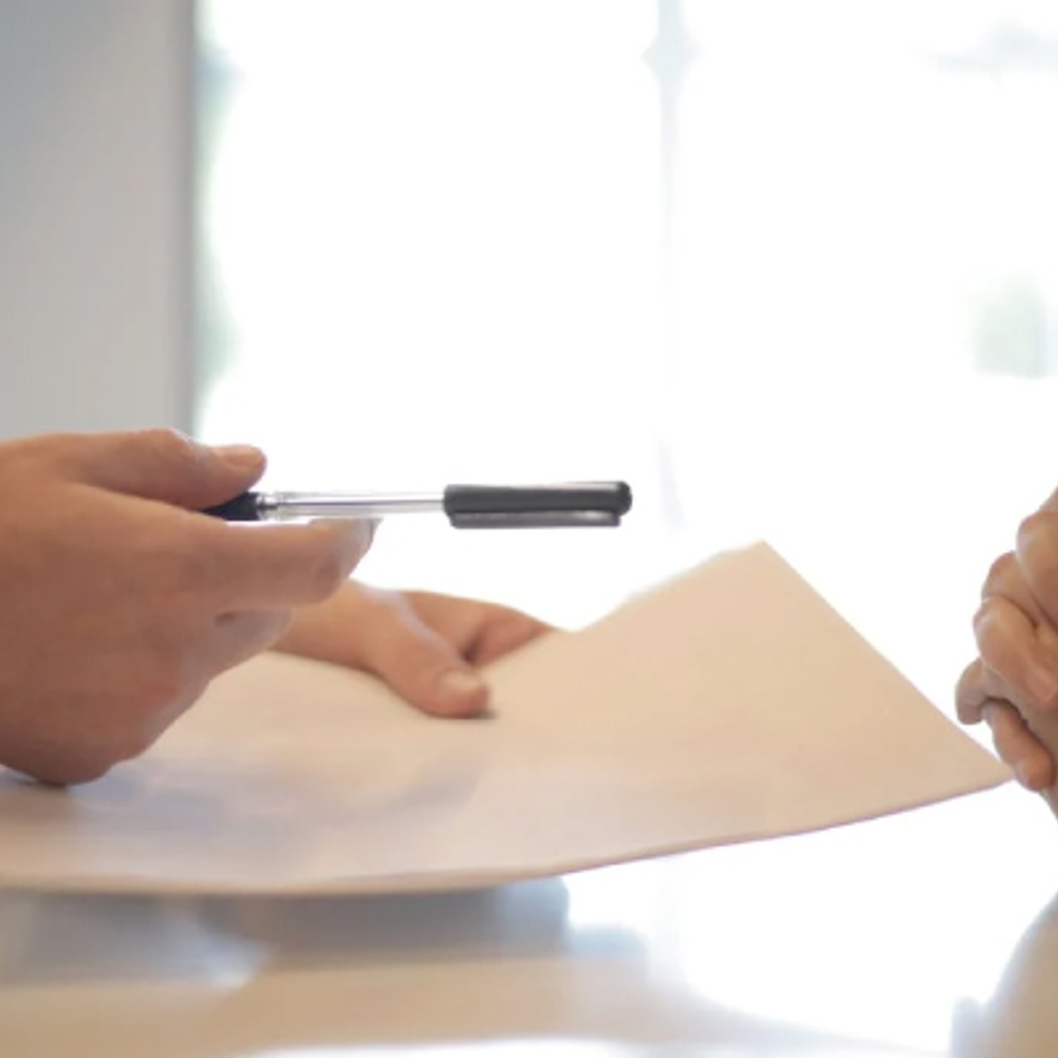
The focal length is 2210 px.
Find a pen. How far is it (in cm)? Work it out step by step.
Position in the image: (450, 503)
Edge pixels: (207, 509), (625, 503)
Span in the image = √((625 − 207)² + (509 − 503)²) = 418 px
Real span ≈ 11.2 cm
Distance = focal length × real span / span in the image = 2210 × 11.2 / 418 = 59.2 cm
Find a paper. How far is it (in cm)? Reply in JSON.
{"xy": [498, 784], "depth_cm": 58.8}
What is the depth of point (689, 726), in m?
0.62
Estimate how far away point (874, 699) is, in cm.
60.6
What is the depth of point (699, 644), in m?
0.66
